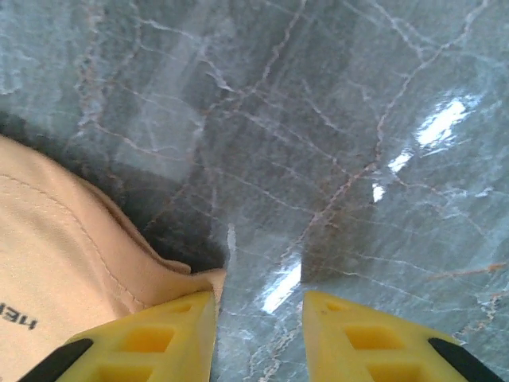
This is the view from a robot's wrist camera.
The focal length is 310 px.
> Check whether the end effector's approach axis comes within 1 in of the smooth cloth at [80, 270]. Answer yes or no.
No
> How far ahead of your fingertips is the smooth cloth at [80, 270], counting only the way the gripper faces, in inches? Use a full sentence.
The fingertips would come level with the smooth cloth at [80, 270] after a forward move of 0.3 in.
